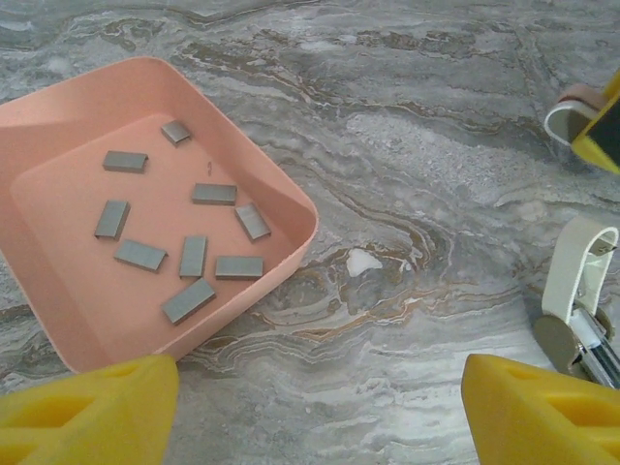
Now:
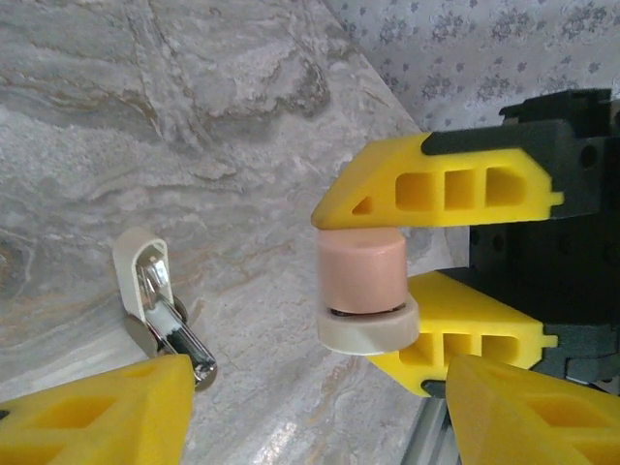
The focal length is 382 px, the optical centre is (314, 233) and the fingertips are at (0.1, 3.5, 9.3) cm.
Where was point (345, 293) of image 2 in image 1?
out of view
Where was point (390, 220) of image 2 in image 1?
out of view
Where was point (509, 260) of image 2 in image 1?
out of view
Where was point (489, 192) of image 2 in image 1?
out of view
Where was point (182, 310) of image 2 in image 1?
[607, 324]
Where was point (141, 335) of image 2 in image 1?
[551, 342]
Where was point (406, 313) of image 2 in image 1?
out of view
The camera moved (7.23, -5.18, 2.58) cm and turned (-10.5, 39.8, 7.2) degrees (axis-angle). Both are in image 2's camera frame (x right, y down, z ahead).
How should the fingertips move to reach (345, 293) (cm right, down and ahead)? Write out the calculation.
Same point in image 1: out of view, so can't triangulate
Depth by eye ≈ 9.4 cm
Right of the camera = (x − centre x) × depth ÷ focal length = (345 − 314) × 9.4 ÷ 382 = 0.8 cm
Down from the camera = (y − centre y) × depth ÷ focal length = (293 − 233) × 9.4 ÷ 382 = 1.5 cm
From the fingertips = (right, down, depth) − fingertips = (0.8, 1.5, 9.4) − (0.1, 3.5, 9.3) = (0.7, -2.0, 0.1) cm
Is that point where the fingertips would close? maybe
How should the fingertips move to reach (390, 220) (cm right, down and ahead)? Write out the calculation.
Same point in image 1: out of view, so can't triangulate
Depth by eye ≈ 10.6 cm
Right of the camera = (x − centre x) × depth ÷ focal length = (390 − 314) × 10.6 ÷ 382 = 2.1 cm
Down from the camera = (y − centre y) × depth ÷ focal length = (220 − 233) × 10.6 ÷ 382 = -0.4 cm
From the fingertips = (right, down, depth) − fingertips = (2.1, -0.4, 10.6) − (0.1, 3.5, 9.3) = (2.0, -3.9, 1.3) cm
Is that point where the fingertips would close? no
